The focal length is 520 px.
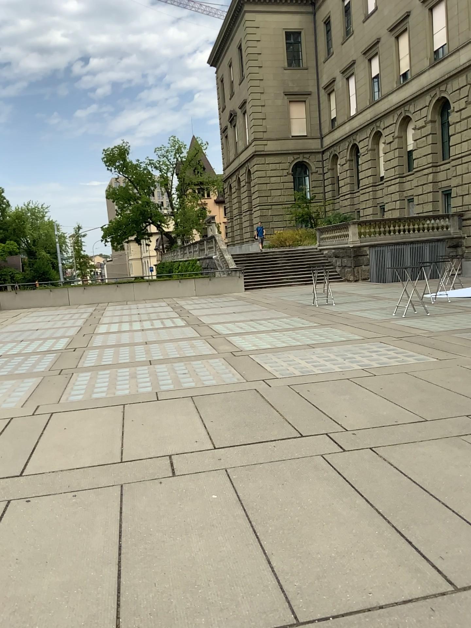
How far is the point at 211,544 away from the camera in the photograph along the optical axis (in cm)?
280

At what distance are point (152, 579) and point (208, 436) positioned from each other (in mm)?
1941

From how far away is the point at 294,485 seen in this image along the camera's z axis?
345 centimetres

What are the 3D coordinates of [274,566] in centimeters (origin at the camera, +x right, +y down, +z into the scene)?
(19, 125, 257)

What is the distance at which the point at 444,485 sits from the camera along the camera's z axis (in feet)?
10.9

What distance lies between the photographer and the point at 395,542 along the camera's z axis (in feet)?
8.91

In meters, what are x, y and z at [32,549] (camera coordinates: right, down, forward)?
(-1.12, 1.30, 2.86)

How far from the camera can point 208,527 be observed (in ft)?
9.75

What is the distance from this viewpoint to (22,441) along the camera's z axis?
4.56 metres

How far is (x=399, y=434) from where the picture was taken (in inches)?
168

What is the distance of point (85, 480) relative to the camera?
3729 millimetres

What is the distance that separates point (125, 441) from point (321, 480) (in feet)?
5.85

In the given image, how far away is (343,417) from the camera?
477 cm

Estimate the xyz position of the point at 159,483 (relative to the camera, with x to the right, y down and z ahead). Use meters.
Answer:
(-0.53, 1.18, 3.61)
